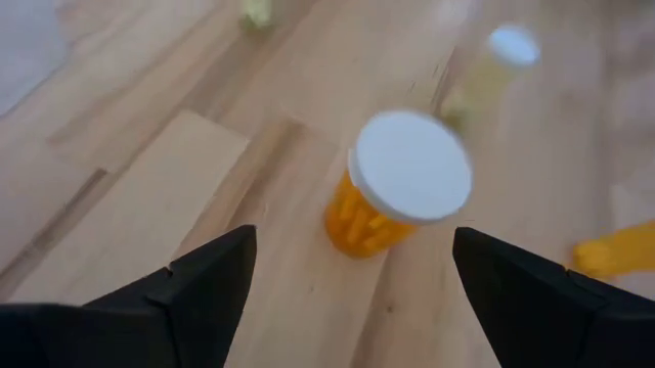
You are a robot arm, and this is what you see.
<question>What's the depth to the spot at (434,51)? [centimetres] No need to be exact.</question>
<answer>25 cm</answer>
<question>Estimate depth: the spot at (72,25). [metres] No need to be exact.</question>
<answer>0.19 m</answer>
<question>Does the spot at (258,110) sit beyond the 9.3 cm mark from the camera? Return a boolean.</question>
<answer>True</answer>
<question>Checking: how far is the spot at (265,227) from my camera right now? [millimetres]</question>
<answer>168 mm</answer>
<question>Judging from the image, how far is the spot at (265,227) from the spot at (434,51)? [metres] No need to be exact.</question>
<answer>0.19 m</answer>
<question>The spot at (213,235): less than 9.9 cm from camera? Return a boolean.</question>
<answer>False</answer>
